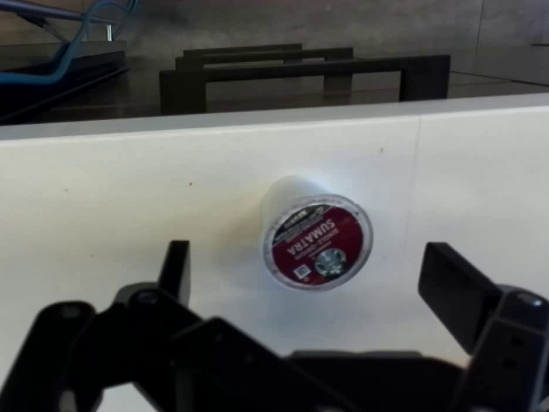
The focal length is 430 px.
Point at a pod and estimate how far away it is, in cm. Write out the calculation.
Pixel: (318, 241)
Endpoints: (263, 232), (372, 234)
Size in the image = sqrt((372 - 263)^2 + (234 - 232)^2) = 109 px
Real size: about 4.8 cm
Depth = focal length * real size / size in the image = 430 * 4.8 / 109 = 18.9 cm
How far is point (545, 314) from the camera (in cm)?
11.0
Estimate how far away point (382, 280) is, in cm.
25.3
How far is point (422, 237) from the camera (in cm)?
24.3
